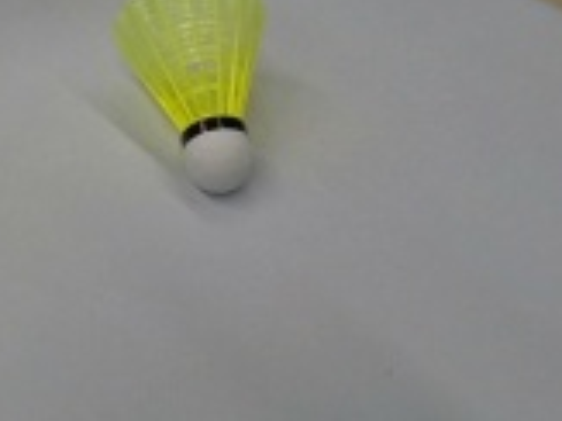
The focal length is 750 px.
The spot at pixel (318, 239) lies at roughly 28.3cm from the camera.
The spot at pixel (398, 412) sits 23.7cm from the camera.
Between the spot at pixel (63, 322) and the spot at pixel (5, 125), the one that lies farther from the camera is the spot at pixel (5, 125).
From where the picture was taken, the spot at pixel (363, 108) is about 34.0cm away.
